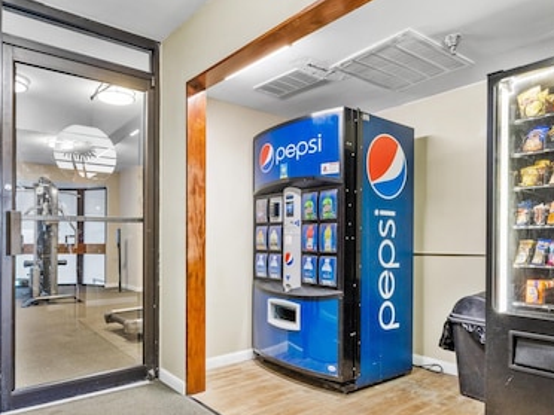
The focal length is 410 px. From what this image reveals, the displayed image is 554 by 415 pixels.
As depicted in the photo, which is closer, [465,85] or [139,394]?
[139,394]

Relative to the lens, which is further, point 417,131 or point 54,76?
point 417,131

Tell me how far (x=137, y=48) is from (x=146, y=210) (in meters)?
1.32

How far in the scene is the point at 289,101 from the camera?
13.9 feet

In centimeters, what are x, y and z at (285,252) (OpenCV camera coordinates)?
(7, 42, 373)

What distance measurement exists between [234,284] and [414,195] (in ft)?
6.49

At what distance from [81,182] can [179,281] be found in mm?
1078

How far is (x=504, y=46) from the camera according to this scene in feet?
10.1

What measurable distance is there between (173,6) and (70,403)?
2.90 meters

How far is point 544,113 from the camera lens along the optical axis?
249 centimetres

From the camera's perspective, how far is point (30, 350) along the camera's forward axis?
3.22 meters

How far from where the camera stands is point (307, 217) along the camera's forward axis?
140 inches

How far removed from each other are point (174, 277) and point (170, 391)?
89cm

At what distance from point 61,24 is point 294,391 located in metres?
3.28

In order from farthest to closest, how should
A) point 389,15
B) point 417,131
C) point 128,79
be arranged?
point 417,131, point 128,79, point 389,15

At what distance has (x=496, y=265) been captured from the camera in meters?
2.49

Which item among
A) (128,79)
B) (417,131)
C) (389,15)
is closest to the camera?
(389,15)

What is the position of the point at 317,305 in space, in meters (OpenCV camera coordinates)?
(0.33, 0.82, 3.30)

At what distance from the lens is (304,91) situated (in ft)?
12.9

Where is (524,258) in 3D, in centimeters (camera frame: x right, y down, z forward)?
(151, 32, 252)

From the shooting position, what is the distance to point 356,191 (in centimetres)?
333

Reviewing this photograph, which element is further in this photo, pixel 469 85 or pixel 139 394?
pixel 469 85

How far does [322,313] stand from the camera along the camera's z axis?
3265 millimetres
